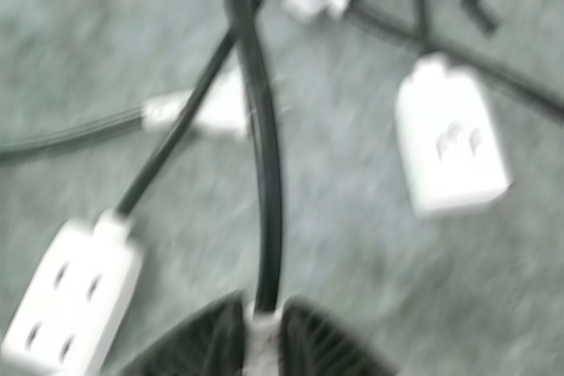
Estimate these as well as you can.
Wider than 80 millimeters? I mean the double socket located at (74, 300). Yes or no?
No
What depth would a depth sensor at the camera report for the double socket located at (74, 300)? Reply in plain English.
The camera depth at the double socket located at (74, 300) is 171 millimeters.
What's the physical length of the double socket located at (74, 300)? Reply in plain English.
The longest visible dimension of the double socket located at (74, 300) is 57 millimeters.
